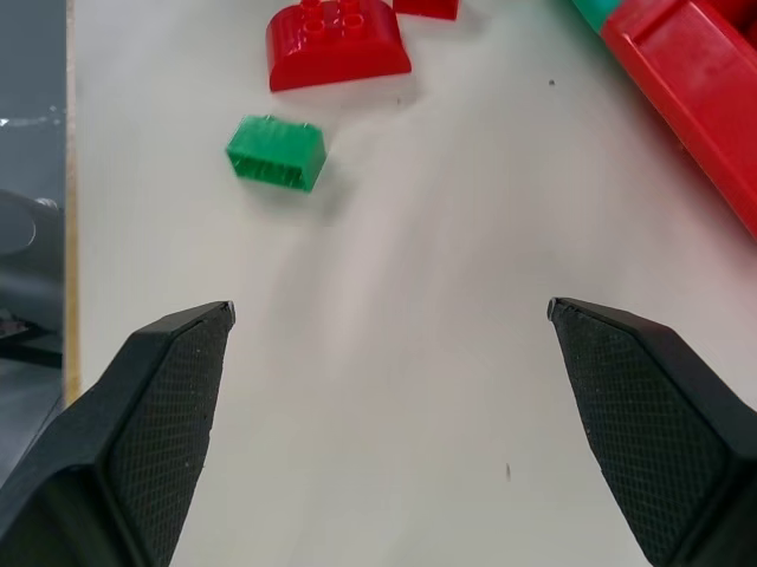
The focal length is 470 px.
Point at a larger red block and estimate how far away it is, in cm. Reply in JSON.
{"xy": [340, 40], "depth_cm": 19.3}
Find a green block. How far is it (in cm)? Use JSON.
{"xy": [272, 150], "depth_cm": 16.9}
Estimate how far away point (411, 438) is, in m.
0.140
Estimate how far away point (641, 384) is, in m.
0.071
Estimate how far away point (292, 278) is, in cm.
16.7
